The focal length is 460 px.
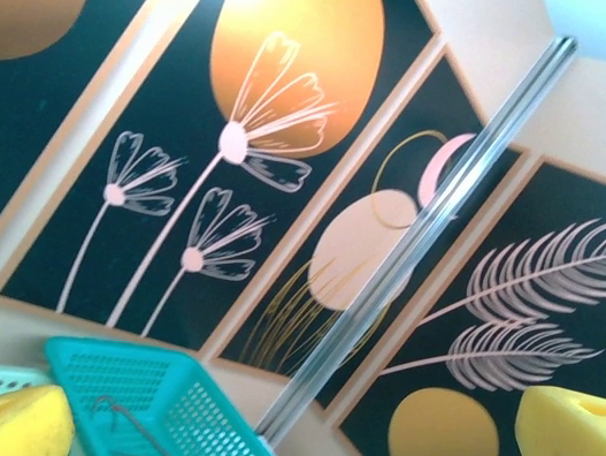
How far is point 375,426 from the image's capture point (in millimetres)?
799

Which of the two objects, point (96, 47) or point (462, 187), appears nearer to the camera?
point (96, 47)

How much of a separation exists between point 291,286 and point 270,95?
324 millimetres

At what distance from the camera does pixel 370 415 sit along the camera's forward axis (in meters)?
0.81

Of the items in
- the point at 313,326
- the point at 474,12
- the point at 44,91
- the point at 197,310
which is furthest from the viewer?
the point at 313,326

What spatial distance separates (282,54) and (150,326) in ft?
1.34

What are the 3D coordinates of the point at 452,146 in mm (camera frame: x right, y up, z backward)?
(273, 148, -845)

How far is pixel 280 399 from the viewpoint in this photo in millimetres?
892

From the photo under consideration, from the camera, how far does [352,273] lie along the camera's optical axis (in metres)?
0.85

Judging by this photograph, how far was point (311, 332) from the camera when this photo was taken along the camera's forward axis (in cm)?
85.6

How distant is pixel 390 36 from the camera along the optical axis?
2.129 ft

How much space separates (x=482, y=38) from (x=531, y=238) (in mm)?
341

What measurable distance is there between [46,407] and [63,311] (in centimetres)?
53.0

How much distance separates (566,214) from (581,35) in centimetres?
32.8

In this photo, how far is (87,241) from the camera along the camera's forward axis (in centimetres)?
52.7

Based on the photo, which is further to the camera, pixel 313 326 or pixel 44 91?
pixel 313 326

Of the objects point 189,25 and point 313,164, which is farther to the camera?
point 313,164

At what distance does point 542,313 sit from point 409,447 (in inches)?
12.03

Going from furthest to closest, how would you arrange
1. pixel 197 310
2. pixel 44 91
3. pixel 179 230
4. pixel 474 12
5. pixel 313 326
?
1. pixel 313 326
2. pixel 474 12
3. pixel 197 310
4. pixel 179 230
5. pixel 44 91

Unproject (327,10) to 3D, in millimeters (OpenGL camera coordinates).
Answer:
(30, 269, -573)

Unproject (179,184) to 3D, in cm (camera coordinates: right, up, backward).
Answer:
(-15.4, 5.4, -56.4)

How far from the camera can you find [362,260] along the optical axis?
847mm

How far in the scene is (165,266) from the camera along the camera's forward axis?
0.60 meters
